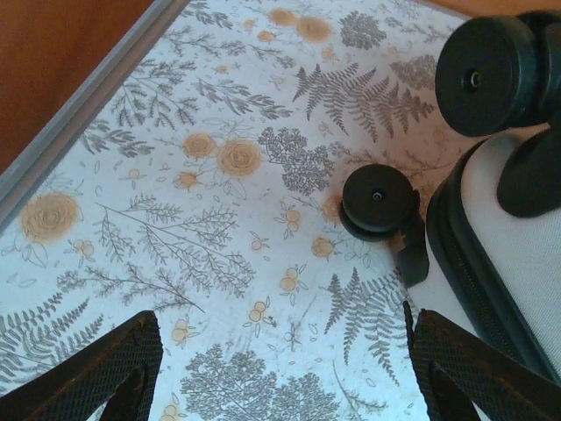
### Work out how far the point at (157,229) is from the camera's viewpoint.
29.6 cm

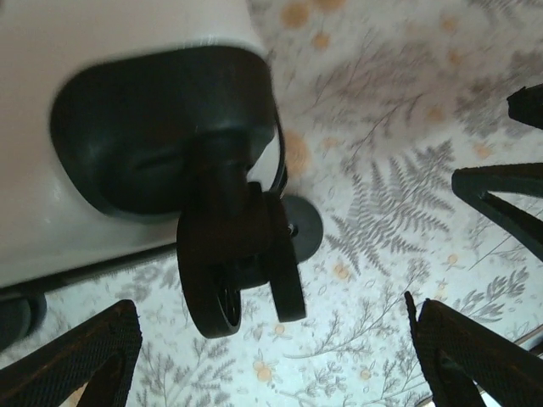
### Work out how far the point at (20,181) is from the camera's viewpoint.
10.0 cm

